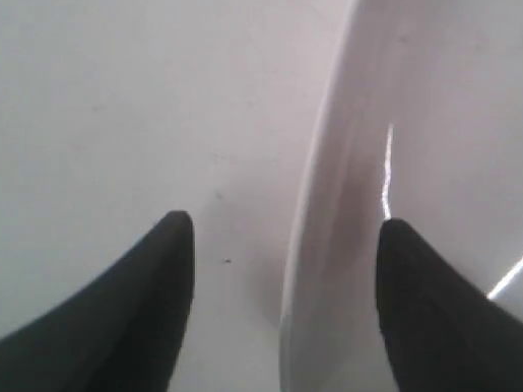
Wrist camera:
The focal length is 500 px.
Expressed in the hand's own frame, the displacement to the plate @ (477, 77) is 54 millimeters right, 41 millimeters up and 40 millimeters forward.
